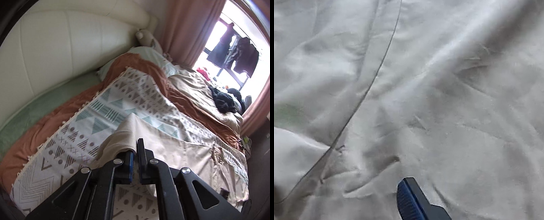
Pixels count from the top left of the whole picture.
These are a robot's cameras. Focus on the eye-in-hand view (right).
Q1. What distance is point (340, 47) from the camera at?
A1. about 8.3 inches

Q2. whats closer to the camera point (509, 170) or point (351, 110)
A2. point (509, 170)

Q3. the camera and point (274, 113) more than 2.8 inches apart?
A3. yes

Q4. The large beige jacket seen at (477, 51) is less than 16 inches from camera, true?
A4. yes

